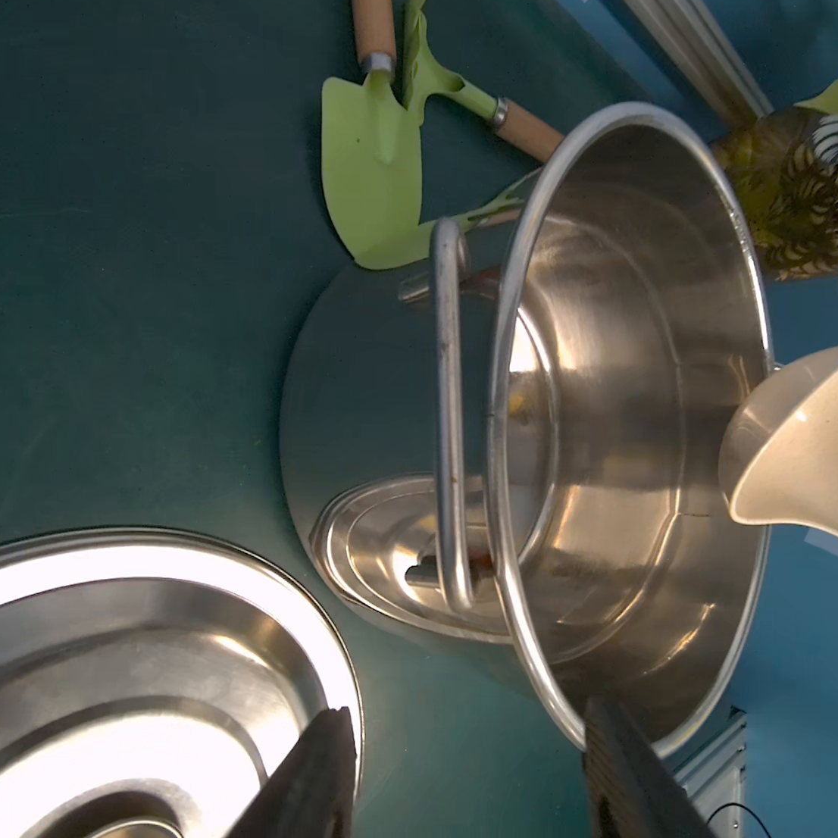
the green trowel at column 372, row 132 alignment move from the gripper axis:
left 60 mm, then up 85 mm
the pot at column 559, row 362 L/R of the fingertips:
right
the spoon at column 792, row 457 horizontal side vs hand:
right
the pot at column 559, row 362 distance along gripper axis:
281 mm
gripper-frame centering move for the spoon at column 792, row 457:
right 142 mm, then down 35 mm
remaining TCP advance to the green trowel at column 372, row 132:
274 mm
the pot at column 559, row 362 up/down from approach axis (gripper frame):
down 57 mm
